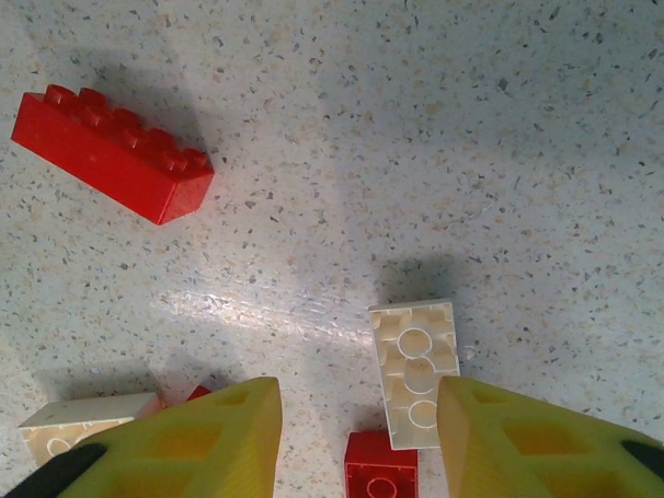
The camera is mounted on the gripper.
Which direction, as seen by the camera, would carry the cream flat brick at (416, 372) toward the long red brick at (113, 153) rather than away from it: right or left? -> Left
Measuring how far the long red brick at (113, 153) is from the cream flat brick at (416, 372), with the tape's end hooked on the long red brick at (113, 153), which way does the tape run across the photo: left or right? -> Right
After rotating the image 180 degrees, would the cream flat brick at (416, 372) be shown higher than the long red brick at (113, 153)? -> Yes
